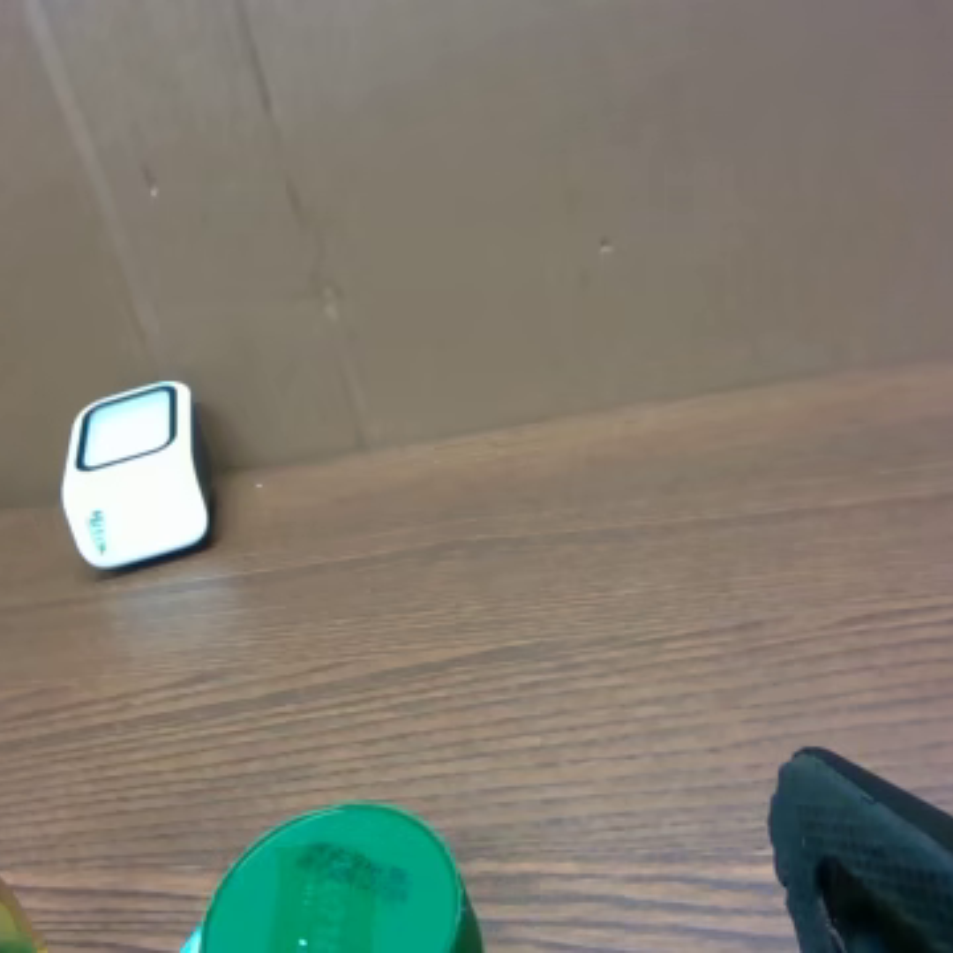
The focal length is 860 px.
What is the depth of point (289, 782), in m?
0.363
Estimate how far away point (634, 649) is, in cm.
38.1
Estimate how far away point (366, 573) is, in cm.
49.9
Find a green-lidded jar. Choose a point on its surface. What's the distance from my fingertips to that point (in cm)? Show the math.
Where the fingertips would meet: pixel (361, 788), depth ≈ 9.5 cm
Green-lidded jar: pixel (345, 885), depth ≈ 20.9 cm
Ahead = object depth - fingertip depth = 20.9 - 9.5 = 11.4 cm
Right of the fingertips ≈ -0.4 cm
Down from the fingertips ≈ 6.6 cm
Total distance = sqrt(ahead^2 + right^2 + down^2) = sqrt(11.4^2 + (-0.4)^2 + 6.6^2) = 13.2 cm
